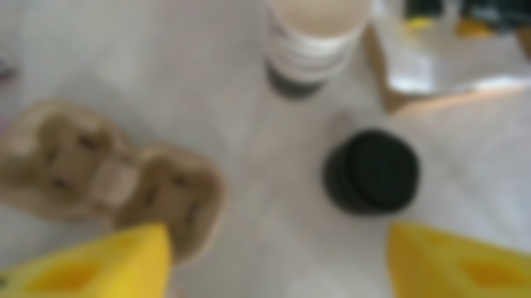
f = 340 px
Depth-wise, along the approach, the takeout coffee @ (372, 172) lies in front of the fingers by 21.4cm.
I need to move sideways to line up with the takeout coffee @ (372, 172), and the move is 9.7cm to the right.
